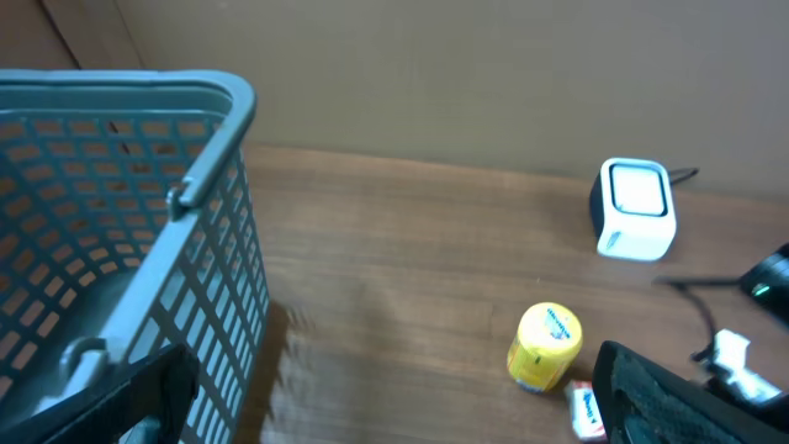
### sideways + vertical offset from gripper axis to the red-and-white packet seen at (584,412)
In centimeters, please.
18.2 cm to the right, 25.8 cm down

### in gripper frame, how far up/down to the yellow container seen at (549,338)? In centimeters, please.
18.4 cm down

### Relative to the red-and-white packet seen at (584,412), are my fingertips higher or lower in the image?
higher

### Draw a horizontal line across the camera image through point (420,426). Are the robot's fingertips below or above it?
above

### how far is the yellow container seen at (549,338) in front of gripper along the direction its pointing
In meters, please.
around 0.211 m

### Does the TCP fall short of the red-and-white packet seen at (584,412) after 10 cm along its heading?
yes

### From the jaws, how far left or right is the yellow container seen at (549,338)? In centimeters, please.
14.2 cm to the right

